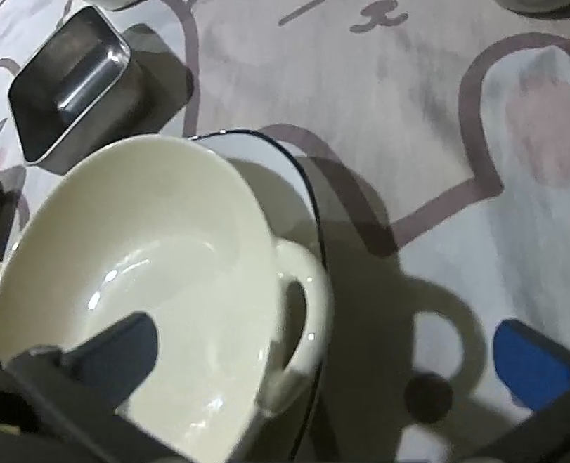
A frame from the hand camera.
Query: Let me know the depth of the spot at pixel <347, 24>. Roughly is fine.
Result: 12 inches
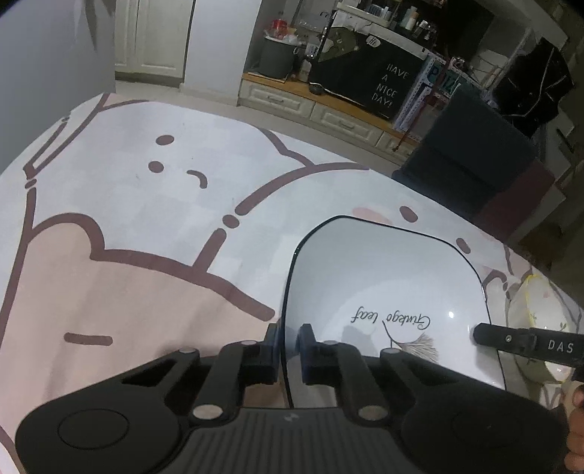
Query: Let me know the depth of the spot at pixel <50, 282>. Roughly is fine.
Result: 6 inches
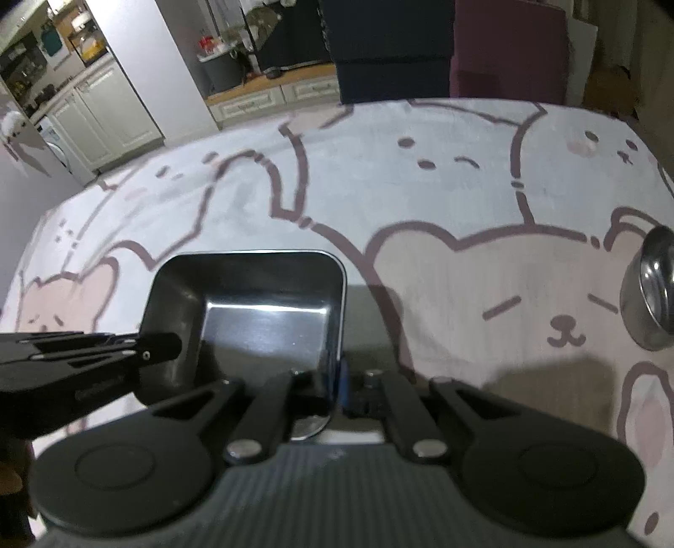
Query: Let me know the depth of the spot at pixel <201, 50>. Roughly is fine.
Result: 57 inches
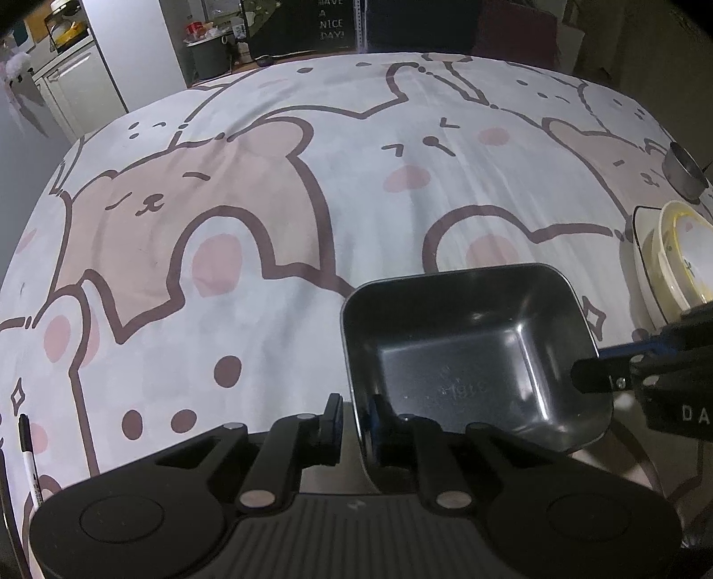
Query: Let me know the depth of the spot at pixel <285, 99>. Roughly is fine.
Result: 14 inches
